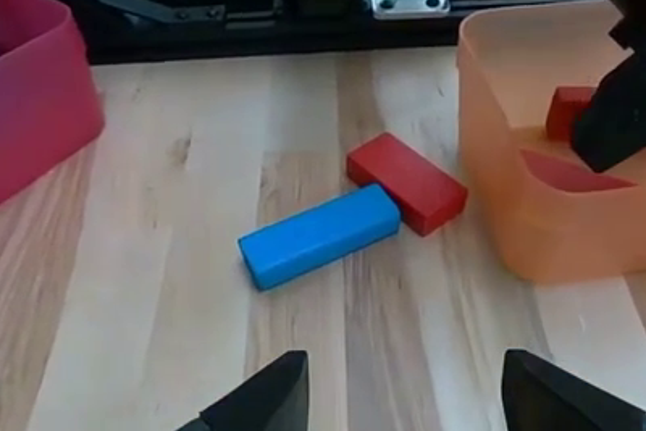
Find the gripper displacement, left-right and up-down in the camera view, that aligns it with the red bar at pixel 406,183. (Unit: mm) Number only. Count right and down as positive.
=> (15, -11)
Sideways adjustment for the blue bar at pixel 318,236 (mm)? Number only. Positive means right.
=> -27
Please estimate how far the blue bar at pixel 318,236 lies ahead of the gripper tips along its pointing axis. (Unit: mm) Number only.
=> 143
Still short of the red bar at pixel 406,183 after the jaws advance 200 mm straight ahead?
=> No.
